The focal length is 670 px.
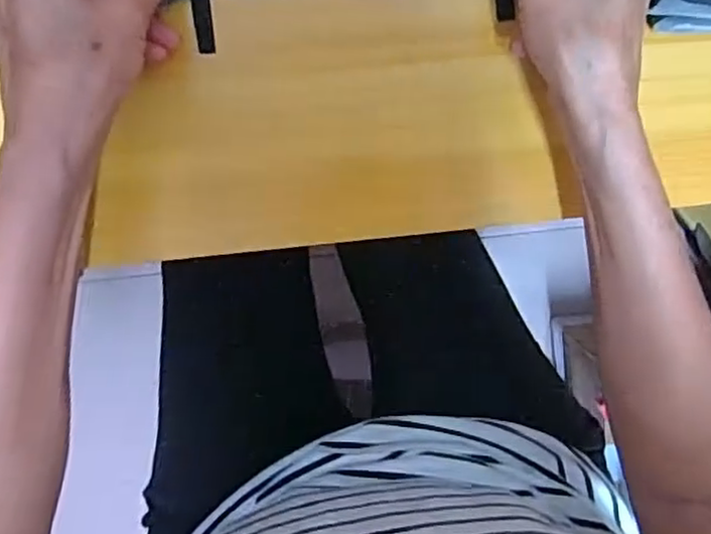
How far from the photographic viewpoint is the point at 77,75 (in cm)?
28.1

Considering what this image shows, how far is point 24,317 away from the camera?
0.298 m

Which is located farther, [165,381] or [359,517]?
[165,381]

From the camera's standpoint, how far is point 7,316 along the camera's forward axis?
29.4cm

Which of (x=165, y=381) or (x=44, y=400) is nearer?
(x=44, y=400)

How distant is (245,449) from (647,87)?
1.227 feet

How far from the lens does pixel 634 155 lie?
29.0 cm

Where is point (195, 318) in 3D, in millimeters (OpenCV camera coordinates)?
(-109, 34, 492)

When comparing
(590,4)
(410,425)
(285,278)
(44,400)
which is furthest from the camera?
(285,278)

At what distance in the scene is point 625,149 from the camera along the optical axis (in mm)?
289

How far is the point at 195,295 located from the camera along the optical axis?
1.603 ft

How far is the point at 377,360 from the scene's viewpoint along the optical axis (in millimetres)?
523

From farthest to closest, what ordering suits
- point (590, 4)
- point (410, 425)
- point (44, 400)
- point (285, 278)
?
point (285, 278)
point (410, 425)
point (44, 400)
point (590, 4)

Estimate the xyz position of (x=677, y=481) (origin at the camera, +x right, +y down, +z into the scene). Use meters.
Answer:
(0.153, 0.101, 0.312)

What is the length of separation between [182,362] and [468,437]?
0.672ft

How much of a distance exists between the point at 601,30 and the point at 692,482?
8.38 inches

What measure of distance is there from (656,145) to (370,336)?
0.252 meters

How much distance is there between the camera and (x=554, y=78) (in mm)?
293

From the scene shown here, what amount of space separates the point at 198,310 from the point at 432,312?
16.7 cm

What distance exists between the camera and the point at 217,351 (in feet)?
1.650

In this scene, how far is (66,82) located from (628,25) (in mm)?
244

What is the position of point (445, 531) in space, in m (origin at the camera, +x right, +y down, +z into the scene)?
(0.042, 0.116, 0.308)
